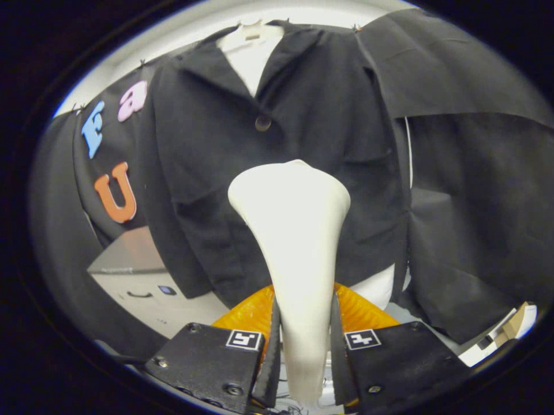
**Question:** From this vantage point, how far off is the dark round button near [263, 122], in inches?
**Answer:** Around 8 inches.

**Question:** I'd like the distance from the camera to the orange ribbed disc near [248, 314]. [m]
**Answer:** About 0.09 metres from the camera.

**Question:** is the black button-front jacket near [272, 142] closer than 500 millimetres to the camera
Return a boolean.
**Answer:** true

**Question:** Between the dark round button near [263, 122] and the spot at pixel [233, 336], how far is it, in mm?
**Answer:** It's about 218 millimetres.

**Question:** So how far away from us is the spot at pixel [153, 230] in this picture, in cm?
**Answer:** The camera is 23 centimetres from the spot at pixel [153, 230].

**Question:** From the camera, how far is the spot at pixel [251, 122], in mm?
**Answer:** 195 millimetres from the camera.

